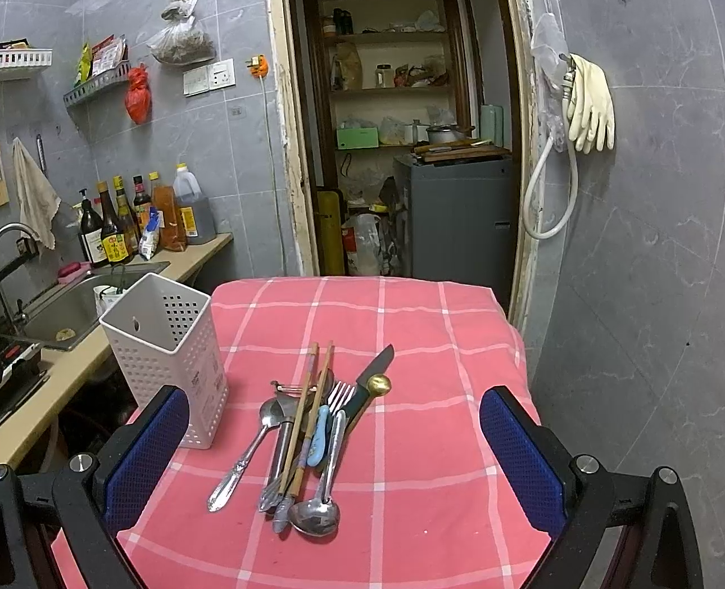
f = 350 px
the spot at (124,67) to the caddy @ (166,355) straight line:
1063 millimetres
camera range to the utensils @ (307,434):
324 millimetres
distant one of the spot at (247,173), the caddy @ (166,355):
The spot at (247,173)
larger camera distance the spot at (124,67) or the spot at (490,36):
The spot at (490,36)
the spot at (331,99) distance to camera:
1954 millimetres
